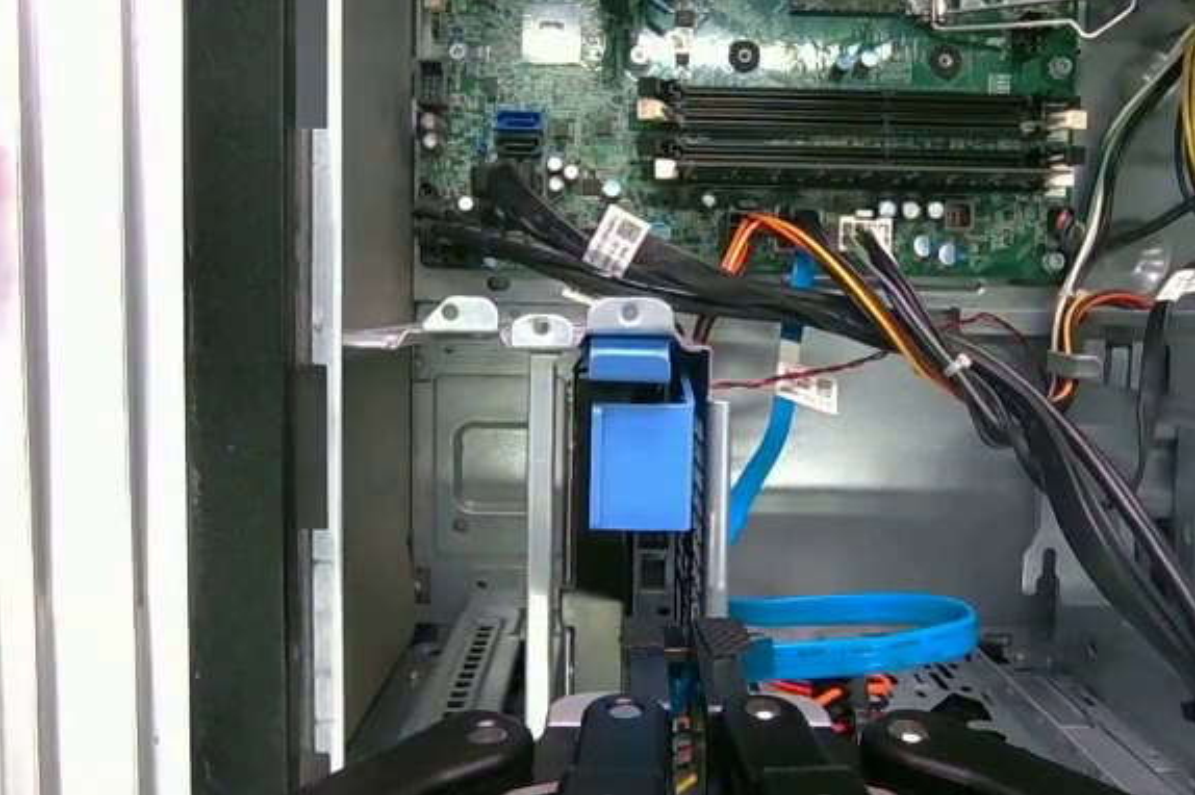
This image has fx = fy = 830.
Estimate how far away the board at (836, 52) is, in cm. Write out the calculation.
True size ≈ 24.5 cm
Edge pixels: (420, 42), (1078, 58)
Apparent size = √((1078 - 420)² + (58 - 42)²) = 658 px
Distance from the camera = focal length · true size / apparent size = 830 · 24.5 / 658 = 30.9 cm
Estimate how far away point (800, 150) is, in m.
0.296
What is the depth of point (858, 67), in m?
0.305
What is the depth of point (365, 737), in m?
0.235
